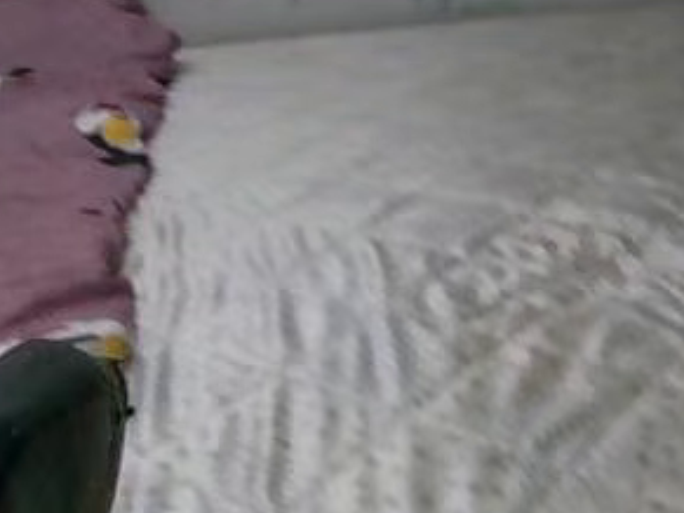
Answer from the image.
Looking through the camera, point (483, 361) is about 56.2 cm away.
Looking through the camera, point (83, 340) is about 58.0 cm away.
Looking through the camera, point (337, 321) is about 62.7 cm away.
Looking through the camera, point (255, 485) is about 47.3 cm away.
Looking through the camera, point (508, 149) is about 90.6 cm away.
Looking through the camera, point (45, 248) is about 70.8 cm away.
